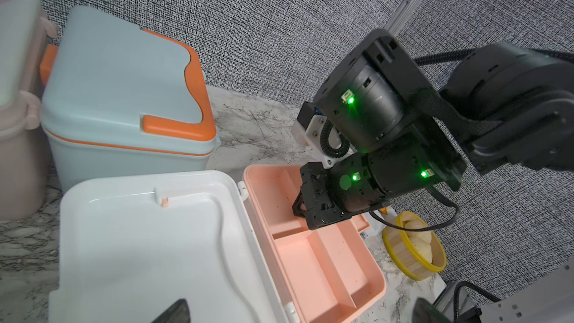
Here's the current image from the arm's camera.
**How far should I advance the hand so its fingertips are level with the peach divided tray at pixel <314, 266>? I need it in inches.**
The peach divided tray at pixel <314, 266>: 6.4 inches.

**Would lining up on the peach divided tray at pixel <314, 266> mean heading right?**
yes

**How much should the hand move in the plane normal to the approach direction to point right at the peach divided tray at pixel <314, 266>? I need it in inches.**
It's 1.0 inches right and 5.8 inches down in the gripper's frame.

